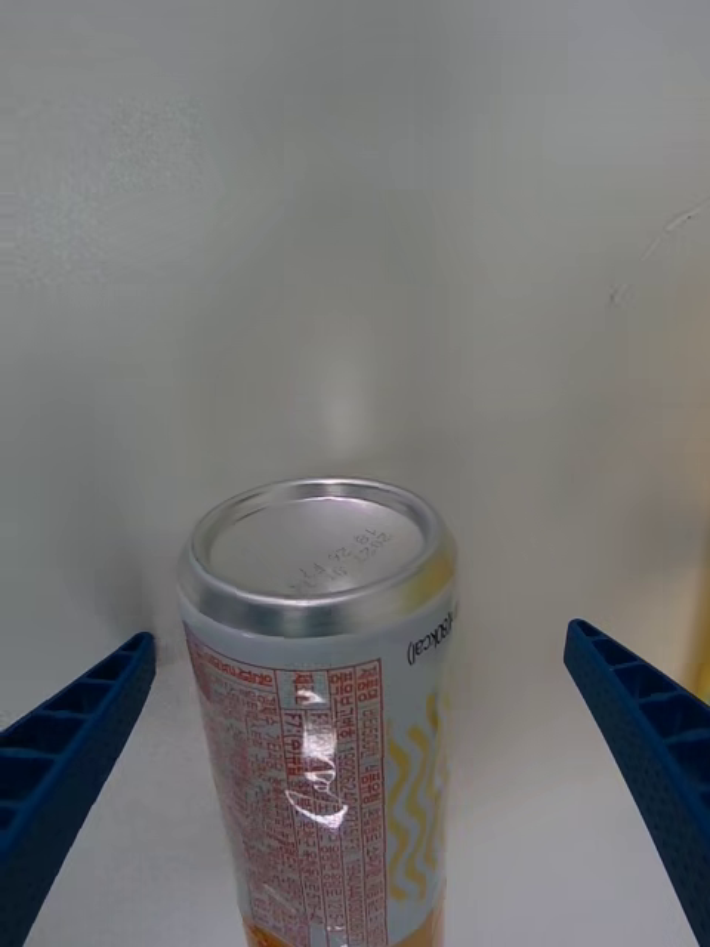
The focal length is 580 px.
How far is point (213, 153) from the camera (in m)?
0.103
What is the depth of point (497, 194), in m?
0.116
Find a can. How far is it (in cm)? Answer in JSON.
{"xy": [318, 648], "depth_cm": 8.7}
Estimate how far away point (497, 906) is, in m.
0.220
